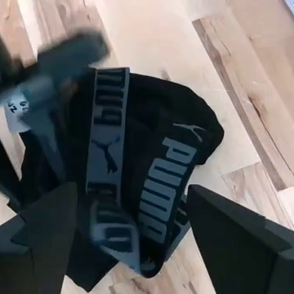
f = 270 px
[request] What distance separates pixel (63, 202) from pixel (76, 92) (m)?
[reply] About 0.17 meters, straight-line.
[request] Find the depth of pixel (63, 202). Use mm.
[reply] 81 millimeters, roughly.
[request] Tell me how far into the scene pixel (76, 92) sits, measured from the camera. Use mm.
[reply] The camera is 228 millimeters from pixel (76, 92).
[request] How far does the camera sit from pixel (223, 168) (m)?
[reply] Roughly 0.27 meters.
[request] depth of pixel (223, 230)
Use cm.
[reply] The camera is 8 centimeters from pixel (223, 230).
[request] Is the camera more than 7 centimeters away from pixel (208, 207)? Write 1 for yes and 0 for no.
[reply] 1
